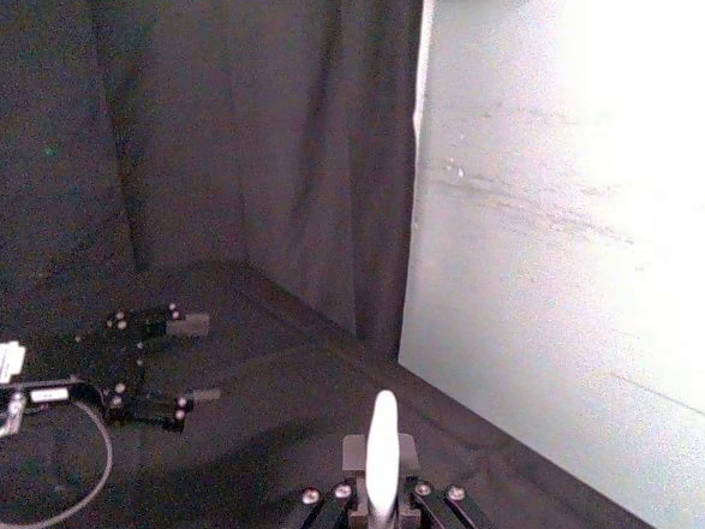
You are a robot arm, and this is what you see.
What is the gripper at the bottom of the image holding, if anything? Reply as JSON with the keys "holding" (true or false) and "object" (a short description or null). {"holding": true, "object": "a slim white object with a rounded tip"}
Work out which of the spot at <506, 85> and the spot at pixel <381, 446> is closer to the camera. spot at pixel <381, 446>
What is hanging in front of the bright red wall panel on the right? The panel on the right is white or pale grey rather than red, and nothing is hanging in front of it.
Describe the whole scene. A gripper at the bottom of the view points into a workspace with a dark covered surface and dark curtains behind it. Another black robotic gripper with two grey-tipped fingers reaches in from the left, near a curved cable. A pale, scuffed panel fills the right side.
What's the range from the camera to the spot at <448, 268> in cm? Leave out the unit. 86.3
